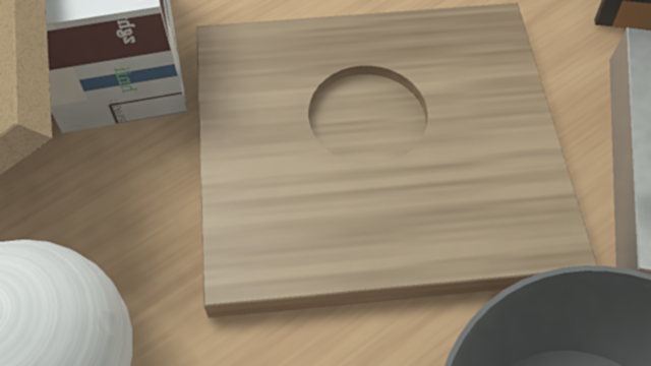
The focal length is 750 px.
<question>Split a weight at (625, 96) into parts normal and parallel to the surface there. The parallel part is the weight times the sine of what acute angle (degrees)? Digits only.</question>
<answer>89</answer>
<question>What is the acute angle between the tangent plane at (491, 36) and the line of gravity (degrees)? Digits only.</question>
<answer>90</answer>
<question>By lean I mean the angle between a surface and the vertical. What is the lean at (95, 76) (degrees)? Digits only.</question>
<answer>0</answer>
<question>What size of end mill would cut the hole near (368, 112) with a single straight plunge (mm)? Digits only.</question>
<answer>48</answer>
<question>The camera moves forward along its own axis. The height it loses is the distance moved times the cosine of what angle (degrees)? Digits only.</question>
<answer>29</answer>
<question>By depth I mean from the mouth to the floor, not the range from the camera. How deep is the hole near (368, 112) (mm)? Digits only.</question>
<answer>6</answer>
